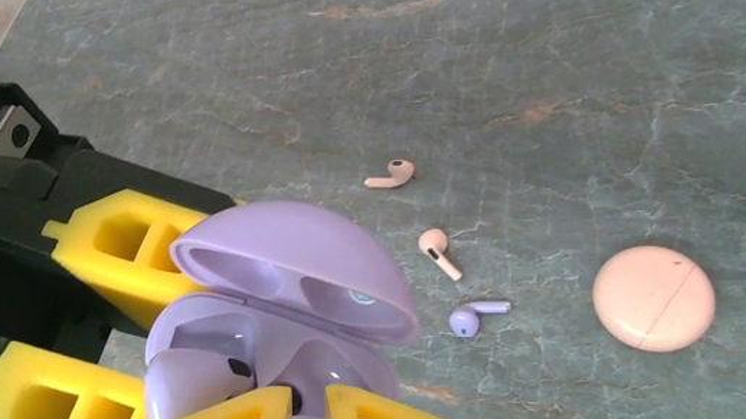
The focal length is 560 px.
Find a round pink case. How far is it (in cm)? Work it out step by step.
Position in the image: (654, 297)
Edges: (653, 246), (653, 350)
Apparent size = 350 - 246 = 104 px
Physical size ≈ 4.8 cm
Distance from the camera = focal length × physical size / apparent size = 560 × 4.8 / 104 = 25.8 cm
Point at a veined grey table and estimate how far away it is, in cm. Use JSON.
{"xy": [560, 30], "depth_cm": 33.6}
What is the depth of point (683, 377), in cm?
26.1
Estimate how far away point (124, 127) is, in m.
0.477
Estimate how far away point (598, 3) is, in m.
0.332
